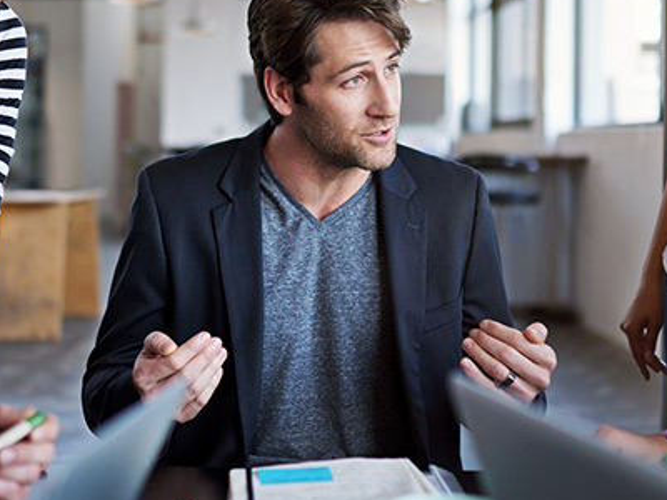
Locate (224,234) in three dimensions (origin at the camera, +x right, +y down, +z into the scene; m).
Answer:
(-0.16, -0.02, 1.82)

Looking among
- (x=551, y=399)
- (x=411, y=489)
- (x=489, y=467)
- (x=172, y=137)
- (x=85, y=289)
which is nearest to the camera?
(x=489, y=467)

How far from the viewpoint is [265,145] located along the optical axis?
197 centimetres

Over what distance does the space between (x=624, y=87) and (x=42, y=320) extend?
383cm

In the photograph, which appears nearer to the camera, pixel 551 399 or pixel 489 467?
pixel 489 467

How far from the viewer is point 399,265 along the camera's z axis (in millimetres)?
1833

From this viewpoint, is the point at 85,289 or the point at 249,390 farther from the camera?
the point at 85,289

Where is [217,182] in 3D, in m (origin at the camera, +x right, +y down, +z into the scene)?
(-0.18, -0.10, 1.86)

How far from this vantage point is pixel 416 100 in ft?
46.5

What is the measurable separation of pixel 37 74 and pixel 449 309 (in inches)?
615

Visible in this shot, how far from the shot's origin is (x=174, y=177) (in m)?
1.85

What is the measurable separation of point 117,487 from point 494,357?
780 mm

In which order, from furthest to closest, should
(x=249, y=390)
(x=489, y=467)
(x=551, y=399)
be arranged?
(x=551, y=399)
(x=249, y=390)
(x=489, y=467)

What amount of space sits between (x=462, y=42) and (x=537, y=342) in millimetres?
11900

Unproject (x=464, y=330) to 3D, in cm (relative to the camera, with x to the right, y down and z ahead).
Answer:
(20, 13, 188)

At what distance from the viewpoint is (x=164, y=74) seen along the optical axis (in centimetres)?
1449

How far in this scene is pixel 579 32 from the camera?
8447mm

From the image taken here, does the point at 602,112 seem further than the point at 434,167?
Yes

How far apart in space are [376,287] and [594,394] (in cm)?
348

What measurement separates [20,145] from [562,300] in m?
10.6

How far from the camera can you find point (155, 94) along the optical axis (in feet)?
58.0

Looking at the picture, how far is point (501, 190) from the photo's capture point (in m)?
7.59

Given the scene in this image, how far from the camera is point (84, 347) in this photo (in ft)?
21.6
